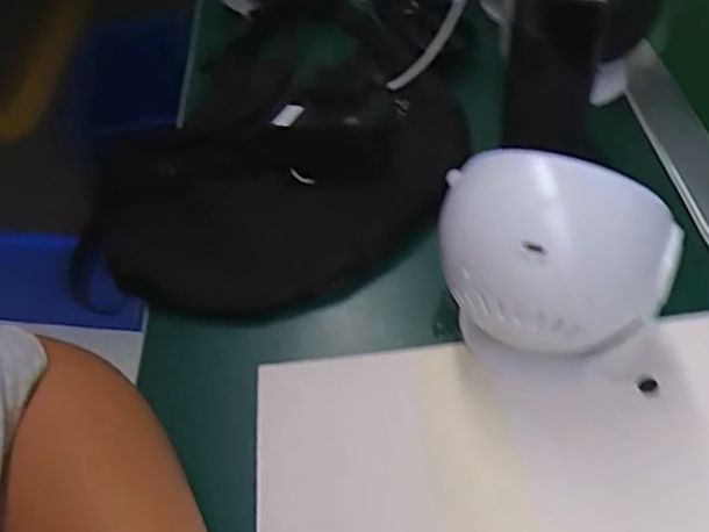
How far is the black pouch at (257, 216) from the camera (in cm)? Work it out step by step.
Edge pixels: (99, 235), (470, 153)
Real size ≈ 25.7 cm
Size in pixels = √((470 - 99)² + (235 - 153)²) = 380 px
Focal length ≈ 700 px
Depth = focal length × real size / size in pixels = 700 × 25.7 / 380 = 47.3 cm
